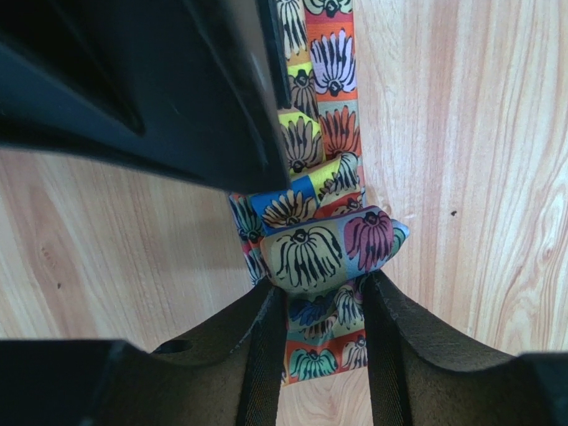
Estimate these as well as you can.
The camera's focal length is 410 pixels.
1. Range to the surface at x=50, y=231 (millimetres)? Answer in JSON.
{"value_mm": 146}
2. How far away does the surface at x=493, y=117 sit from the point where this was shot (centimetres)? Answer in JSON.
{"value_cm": 13.7}
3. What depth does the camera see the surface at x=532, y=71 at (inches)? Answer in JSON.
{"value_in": 5.2}
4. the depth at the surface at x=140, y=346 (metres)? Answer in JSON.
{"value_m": 0.166}
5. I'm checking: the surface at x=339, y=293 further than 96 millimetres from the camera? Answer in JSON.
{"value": true}
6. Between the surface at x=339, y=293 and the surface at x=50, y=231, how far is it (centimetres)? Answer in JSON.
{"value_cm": 10.1}
